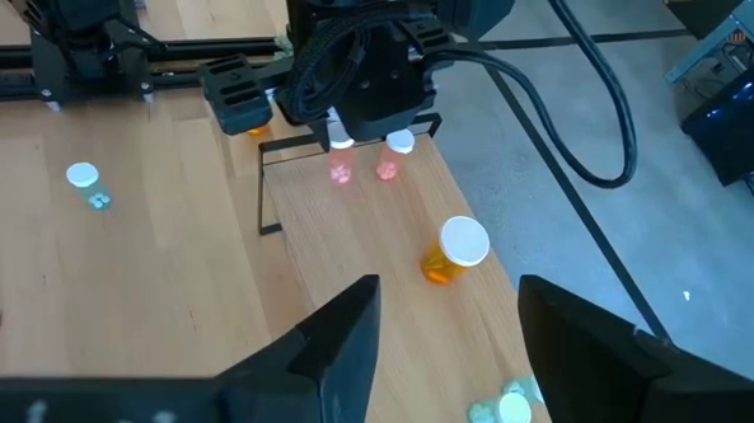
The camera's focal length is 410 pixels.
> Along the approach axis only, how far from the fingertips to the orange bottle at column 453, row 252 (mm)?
218 millimeters
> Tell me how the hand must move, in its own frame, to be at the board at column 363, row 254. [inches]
Left: 1.9 inches, down: 4.2 inches and forward: 10.2 inches
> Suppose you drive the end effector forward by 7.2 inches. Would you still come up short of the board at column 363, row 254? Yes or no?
Yes
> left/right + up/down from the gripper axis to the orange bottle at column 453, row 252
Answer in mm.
Right: 31 millimeters and down: 85 millimeters
